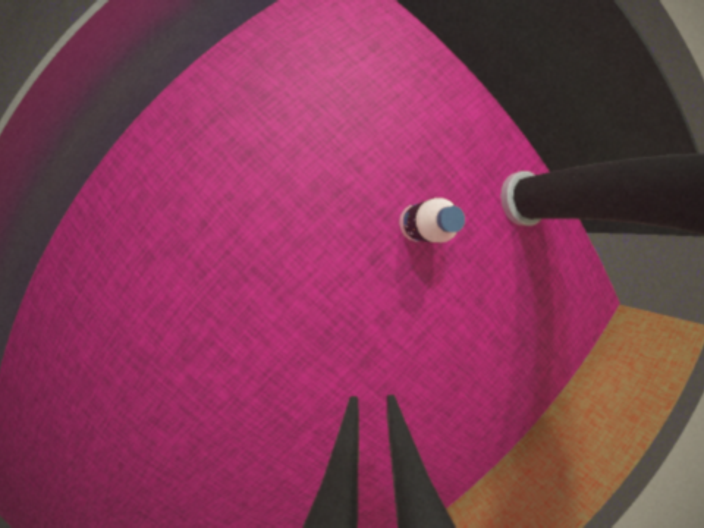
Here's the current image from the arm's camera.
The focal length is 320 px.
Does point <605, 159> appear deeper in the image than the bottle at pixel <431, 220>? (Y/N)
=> Y
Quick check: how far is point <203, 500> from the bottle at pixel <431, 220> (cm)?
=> about 62.6 cm
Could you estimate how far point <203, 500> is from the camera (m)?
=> about 0.430 m
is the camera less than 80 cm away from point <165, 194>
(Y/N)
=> Y
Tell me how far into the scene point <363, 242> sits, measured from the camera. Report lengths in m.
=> about 0.434 m
